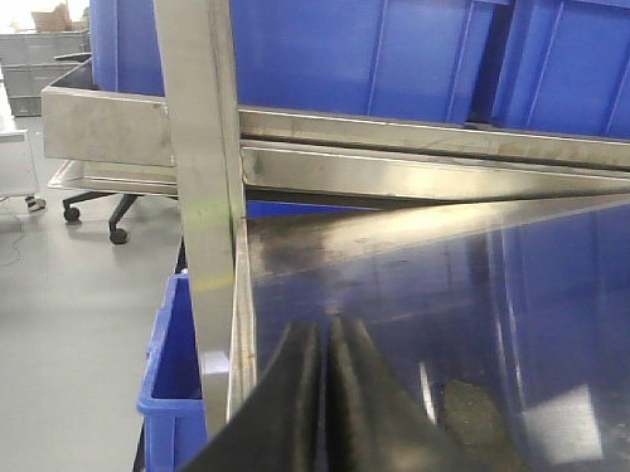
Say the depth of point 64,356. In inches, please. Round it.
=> 71
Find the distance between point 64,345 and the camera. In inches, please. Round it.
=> 73
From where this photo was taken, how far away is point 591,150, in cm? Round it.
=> 69
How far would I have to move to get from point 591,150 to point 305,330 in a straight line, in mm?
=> 666
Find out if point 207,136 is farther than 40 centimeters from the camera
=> yes
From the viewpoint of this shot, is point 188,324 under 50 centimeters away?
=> no
